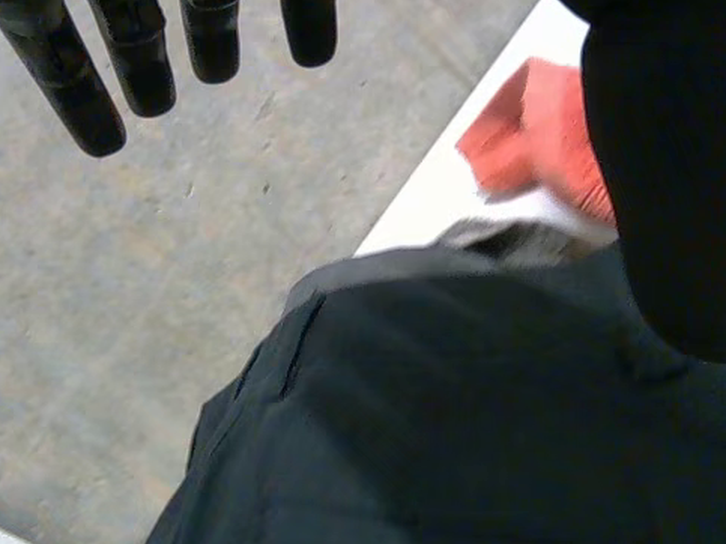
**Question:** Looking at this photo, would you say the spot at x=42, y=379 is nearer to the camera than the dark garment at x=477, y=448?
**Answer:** nope

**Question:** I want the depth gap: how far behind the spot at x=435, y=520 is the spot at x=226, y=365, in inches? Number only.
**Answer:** 13.4

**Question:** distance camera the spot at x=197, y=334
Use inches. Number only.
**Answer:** 19.9

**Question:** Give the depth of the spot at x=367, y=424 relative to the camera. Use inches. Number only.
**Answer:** 8.1

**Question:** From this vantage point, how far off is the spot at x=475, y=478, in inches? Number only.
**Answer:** 6.9

